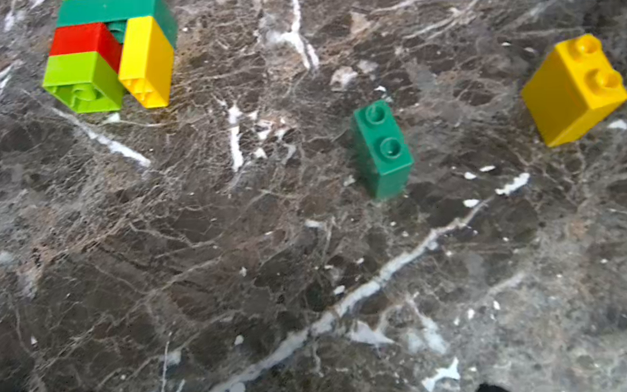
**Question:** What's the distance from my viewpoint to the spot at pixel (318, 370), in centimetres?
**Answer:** Its depth is about 18.5 centimetres.

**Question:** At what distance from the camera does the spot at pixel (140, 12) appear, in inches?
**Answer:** It's roughly 8.4 inches from the lens.

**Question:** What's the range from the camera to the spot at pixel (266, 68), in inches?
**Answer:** Close to 9.1 inches.

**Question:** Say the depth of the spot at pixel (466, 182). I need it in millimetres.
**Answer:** The spot at pixel (466, 182) sits about 204 millimetres away.

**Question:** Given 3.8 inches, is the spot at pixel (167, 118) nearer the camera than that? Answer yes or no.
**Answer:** No

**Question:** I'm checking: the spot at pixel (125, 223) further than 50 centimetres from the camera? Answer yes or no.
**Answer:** No

